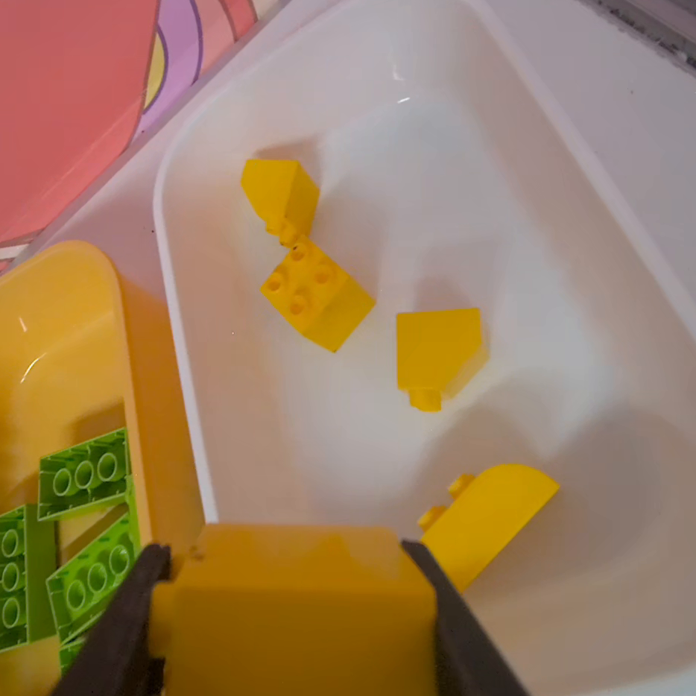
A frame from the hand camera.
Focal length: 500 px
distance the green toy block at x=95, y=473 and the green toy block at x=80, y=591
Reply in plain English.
Around 57 millimetres, point to point.
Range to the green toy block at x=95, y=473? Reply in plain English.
Close to 266 millimetres.
